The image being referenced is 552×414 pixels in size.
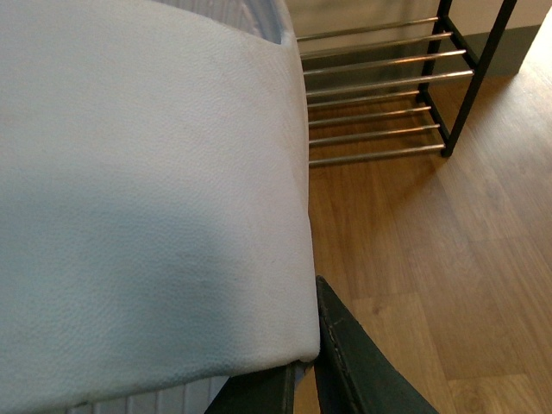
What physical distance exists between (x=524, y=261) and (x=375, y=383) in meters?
0.612

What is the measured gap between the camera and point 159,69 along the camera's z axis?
6.8 cm

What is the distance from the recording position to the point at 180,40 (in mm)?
71

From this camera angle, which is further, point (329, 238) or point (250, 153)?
point (329, 238)

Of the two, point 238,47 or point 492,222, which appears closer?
point 238,47

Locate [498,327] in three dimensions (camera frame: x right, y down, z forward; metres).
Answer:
(0.322, 0.168, 0.491)

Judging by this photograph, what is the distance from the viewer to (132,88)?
6.5 centimetres

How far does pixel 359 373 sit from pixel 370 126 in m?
0.735

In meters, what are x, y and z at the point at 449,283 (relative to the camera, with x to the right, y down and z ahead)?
(0.271, 0.113, 0.534)

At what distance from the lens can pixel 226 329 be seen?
0.061 m

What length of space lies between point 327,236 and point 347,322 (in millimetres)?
534

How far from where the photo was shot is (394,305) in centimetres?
52.3

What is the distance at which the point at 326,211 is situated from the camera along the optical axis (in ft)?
2.082

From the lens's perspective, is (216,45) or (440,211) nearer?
(216,45)

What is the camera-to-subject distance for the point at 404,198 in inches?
24.82

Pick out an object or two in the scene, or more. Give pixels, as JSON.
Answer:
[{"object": "rack", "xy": [379, 95]}]

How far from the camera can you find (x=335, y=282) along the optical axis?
1.819 feet
